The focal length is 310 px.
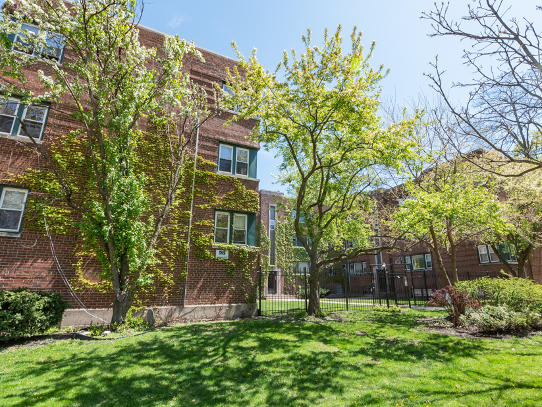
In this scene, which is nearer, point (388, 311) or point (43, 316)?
point (43, 316)

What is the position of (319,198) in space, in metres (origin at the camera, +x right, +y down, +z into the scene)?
(2.13, -0.22, 13.26)

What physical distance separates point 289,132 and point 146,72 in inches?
207

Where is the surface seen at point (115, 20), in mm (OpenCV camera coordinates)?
(-4360, -5206, 8979)

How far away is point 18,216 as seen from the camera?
10876 mm

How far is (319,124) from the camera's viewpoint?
11137 millimetres

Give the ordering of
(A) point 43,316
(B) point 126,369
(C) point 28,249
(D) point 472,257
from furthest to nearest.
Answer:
(D) point 472,257, (C) point 28,249, (A) point 43,316, (B) point 126,369

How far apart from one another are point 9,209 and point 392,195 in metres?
17.1

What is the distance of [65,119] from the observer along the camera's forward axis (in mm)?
12065

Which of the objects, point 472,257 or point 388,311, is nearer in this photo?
point 388,311

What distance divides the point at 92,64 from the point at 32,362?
25.3 ft

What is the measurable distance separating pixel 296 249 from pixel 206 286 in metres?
20.3

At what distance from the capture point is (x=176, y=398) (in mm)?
4829

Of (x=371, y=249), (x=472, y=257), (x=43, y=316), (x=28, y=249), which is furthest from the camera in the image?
(x=472, y=257)

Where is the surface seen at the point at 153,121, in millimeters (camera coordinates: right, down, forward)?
(-3932, -2803, 10704)

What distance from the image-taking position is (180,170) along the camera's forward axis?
39.2 feet

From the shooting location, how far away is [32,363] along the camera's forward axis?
6581 mm

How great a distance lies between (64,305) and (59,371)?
3.96 metres

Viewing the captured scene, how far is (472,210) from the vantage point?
1049 cm

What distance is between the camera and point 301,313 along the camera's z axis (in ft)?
42.8

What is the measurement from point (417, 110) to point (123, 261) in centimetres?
1315

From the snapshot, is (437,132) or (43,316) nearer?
(43,316)

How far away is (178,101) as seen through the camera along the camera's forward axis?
10.3 meters
